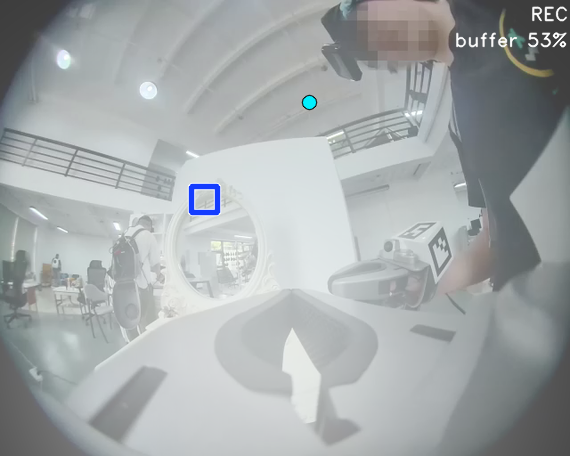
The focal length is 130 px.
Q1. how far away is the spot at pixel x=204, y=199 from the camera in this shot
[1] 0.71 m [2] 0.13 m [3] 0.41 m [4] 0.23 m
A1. [1] 0.71 m

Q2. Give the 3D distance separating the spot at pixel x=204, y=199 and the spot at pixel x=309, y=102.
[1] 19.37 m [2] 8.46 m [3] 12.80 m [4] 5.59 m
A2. [4] 5.59 m

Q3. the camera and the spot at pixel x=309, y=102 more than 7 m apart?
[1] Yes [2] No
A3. [2] No

